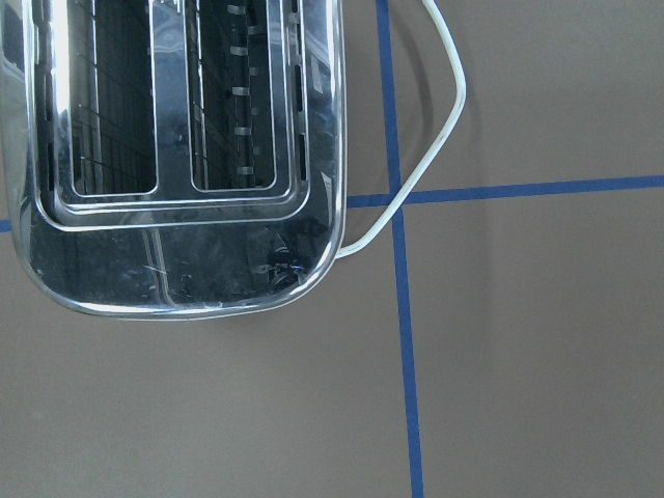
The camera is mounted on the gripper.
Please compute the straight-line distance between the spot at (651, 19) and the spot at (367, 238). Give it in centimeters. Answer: 30.5
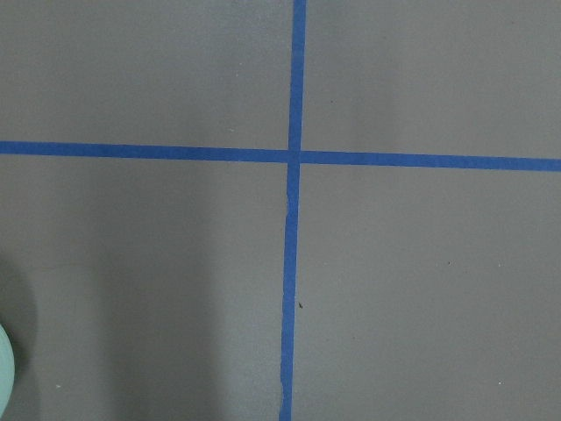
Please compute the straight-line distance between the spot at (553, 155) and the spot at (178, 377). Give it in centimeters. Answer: 36.5
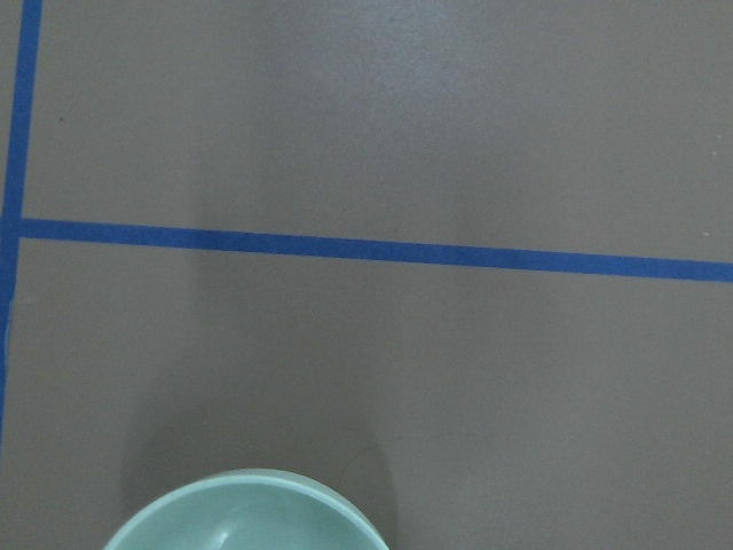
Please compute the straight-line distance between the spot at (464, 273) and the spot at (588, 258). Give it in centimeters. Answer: 6.2
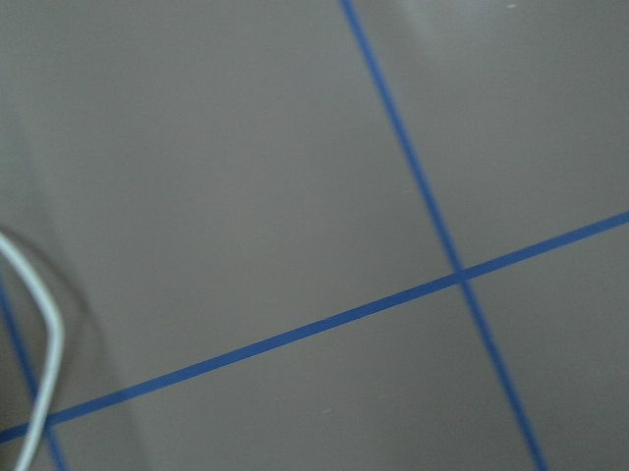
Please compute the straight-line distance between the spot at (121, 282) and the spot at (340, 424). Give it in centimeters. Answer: 22.4
